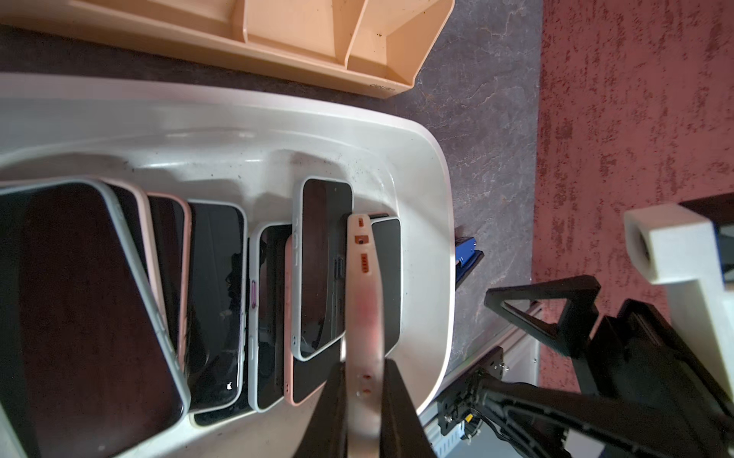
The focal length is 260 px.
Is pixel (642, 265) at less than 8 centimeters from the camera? No.
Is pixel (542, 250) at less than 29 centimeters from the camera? No.
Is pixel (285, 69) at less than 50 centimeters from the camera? Yes.
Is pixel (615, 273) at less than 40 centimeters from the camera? No.
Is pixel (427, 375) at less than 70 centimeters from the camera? Yes.
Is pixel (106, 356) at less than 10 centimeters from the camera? No.
